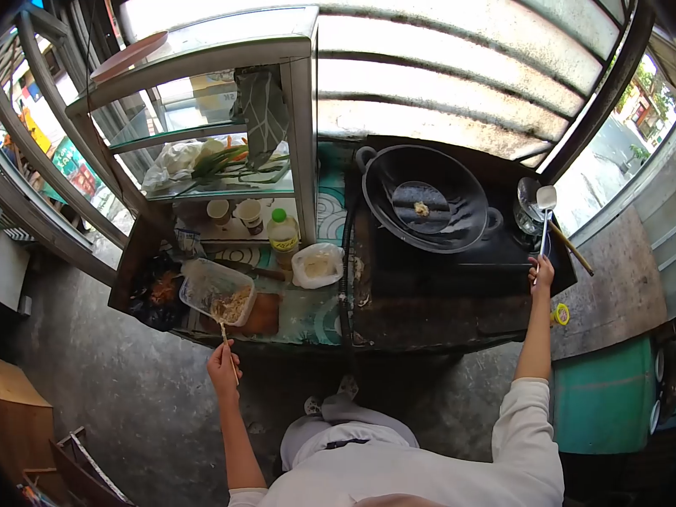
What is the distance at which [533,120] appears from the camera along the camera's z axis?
25.24 inches

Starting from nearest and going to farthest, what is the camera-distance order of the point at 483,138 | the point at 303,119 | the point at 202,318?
the point at 303,119 → the point at 202,318 → the point at 483,138

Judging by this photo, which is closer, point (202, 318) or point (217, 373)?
point (217, 373)

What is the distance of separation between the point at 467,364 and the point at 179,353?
1.842 m

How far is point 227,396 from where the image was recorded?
366 millimetres

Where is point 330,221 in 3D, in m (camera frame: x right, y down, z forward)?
(-0.024, -0.107, 0.853)

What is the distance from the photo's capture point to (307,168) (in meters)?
0.492

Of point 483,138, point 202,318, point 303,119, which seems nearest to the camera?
point 303,119

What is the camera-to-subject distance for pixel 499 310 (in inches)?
29.95

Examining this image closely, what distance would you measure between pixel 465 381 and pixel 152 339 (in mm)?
2049

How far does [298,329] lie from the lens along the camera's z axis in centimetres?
68.4

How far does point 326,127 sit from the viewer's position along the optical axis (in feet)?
2.517

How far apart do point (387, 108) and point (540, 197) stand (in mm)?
575

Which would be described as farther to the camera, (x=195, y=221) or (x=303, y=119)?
(x=195, y=221)

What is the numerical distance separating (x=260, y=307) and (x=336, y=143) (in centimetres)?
58.5

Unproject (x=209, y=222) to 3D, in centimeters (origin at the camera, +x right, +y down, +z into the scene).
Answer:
(-38.4, -9.2, 70.7)

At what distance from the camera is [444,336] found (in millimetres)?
698

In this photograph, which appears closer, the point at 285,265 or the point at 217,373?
the point at 217,373

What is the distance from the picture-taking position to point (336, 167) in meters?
0.940

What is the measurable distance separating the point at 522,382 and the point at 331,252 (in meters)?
0.556

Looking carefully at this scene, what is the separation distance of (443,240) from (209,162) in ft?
2.097

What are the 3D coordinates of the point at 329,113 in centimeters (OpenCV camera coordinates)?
(-2.7, -42.4, 71.0)

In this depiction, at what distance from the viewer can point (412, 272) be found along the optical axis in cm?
76.5
